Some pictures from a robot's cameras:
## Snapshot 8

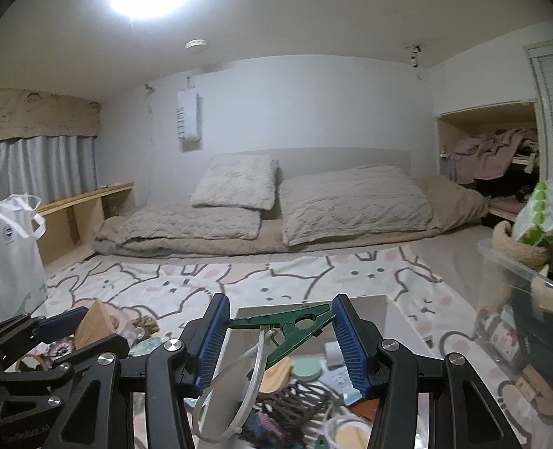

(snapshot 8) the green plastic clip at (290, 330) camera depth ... 0.10m
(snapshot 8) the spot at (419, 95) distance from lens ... 1.13m
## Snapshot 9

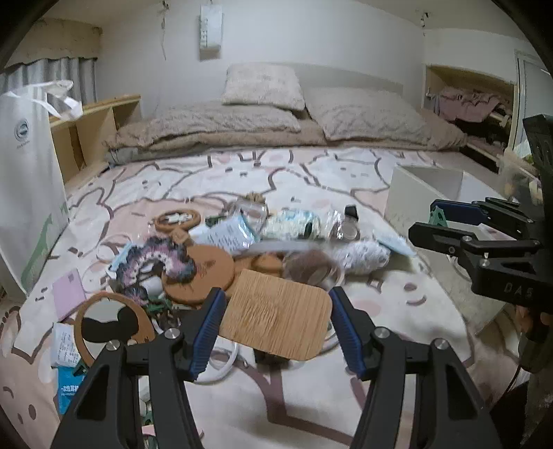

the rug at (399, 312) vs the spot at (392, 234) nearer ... the rug at (399, 312)
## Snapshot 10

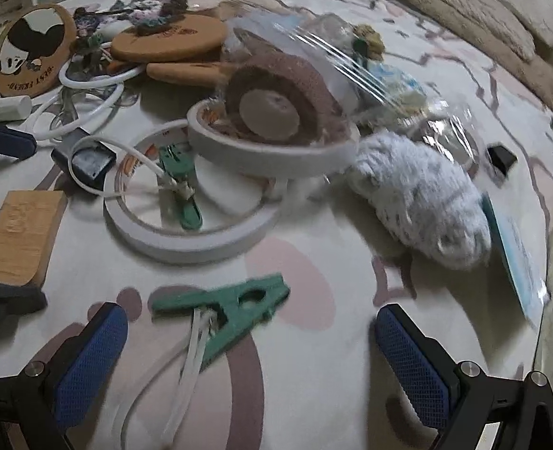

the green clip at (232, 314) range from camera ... 0.10m
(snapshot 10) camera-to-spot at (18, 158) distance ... 0.13m
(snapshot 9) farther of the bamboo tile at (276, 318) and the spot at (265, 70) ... the spot at (265, 70)
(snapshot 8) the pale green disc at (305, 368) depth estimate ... 0.34m
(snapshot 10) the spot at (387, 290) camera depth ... 0.12m
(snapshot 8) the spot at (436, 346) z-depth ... 0.33m
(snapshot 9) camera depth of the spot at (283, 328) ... 0.10m
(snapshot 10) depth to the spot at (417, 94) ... 0.17m
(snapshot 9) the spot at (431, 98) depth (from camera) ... 1.07m
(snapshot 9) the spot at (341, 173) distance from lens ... 0.57m
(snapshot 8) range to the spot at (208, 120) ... 1.21m
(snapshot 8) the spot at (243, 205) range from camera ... 1.05m
